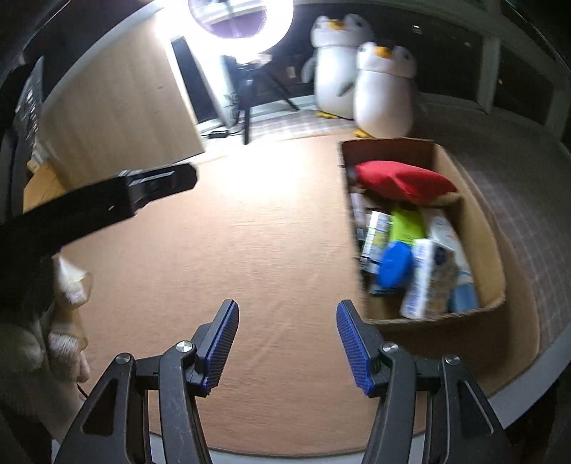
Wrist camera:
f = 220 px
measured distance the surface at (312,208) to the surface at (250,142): 26.5 centimetres.
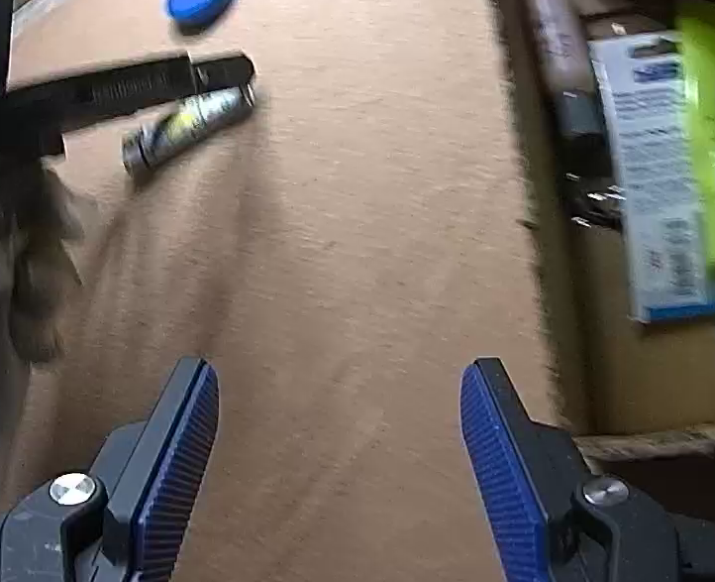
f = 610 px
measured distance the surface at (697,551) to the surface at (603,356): 12.6 centimetres.
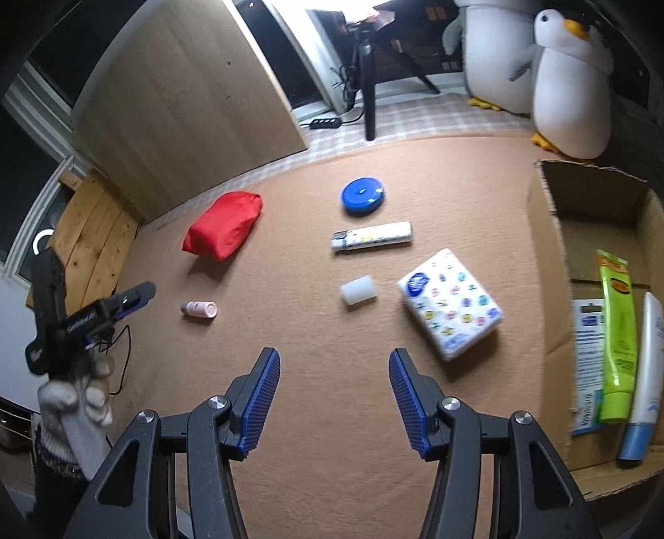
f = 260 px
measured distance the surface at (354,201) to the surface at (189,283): 28.5 centimetres.
